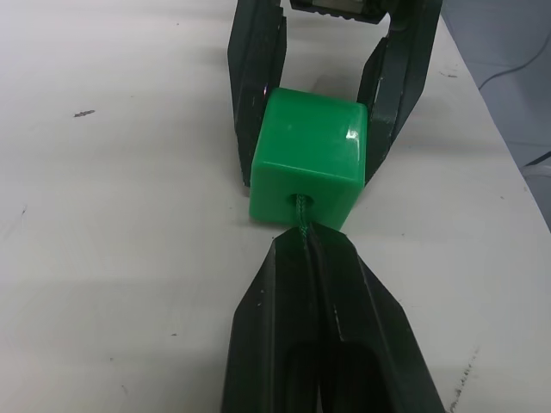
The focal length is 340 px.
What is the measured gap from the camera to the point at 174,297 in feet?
0.301

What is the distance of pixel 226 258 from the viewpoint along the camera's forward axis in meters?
0.099

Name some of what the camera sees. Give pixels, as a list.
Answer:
- lace (301, 212)

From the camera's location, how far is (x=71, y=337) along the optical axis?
0.282 feet

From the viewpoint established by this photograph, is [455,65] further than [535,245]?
Yes

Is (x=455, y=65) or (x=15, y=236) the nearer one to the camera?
(x=15, y=236)

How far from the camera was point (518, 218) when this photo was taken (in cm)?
11.3

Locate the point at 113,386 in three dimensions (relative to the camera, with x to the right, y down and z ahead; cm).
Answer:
(-3.9, 4.4, 8.0)

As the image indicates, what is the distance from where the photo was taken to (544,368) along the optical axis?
8.7 centimetres

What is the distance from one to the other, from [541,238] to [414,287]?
4.9cm

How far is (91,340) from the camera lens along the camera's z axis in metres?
0.086

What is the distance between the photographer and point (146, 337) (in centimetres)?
8.6

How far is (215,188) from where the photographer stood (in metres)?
0.111

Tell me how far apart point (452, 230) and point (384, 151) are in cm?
3.5

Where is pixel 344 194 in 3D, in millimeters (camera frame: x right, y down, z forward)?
(18, -3, 90)

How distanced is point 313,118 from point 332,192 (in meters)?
0.022
